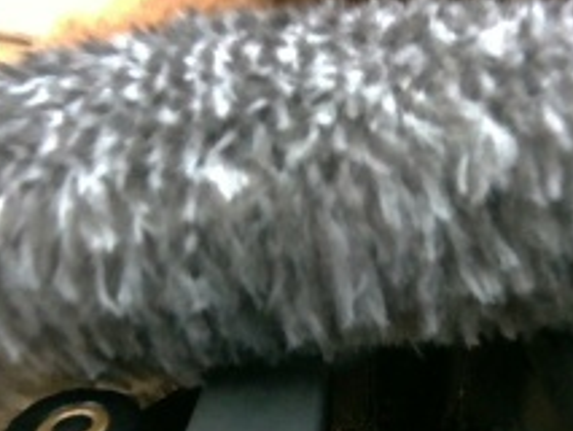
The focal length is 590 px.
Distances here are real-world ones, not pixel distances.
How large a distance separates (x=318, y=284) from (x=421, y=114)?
2.2 centimetres

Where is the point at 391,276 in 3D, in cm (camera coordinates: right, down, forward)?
(1.1, 0.6, 6.1)

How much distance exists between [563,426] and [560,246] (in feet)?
0.072

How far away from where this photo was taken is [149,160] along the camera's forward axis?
0.067 metres

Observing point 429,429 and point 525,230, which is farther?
point 429,429

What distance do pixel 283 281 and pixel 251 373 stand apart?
0.012 m

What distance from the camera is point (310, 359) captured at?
0.068 metres

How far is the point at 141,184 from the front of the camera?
0.216 feet

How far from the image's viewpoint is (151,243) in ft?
0.207

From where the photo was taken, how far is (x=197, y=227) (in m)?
0.062

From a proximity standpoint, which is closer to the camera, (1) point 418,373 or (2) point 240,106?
(2) point 240,106

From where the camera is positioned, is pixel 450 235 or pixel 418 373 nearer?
pixel 450 235

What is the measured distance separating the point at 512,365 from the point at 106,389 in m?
0.055

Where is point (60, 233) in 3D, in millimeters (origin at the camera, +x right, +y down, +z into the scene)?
(-23, 2, 64)

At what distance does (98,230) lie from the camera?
2.51 inches

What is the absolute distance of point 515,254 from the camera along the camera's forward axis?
6.0cm

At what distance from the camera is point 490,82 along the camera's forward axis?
0.218 feet

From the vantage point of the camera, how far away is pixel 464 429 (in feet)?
0.305

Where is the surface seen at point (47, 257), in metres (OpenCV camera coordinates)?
(-0.025, 0.004, 0.064)

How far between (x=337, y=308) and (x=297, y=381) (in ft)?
0.034
